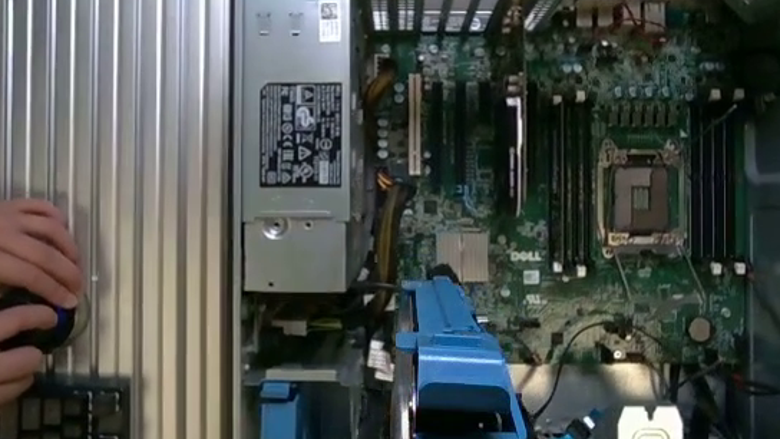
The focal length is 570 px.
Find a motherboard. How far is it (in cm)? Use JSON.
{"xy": [569, 157], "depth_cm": 48.5}
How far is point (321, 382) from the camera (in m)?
0.367
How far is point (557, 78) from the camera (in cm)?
49.1
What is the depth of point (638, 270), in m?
0.490
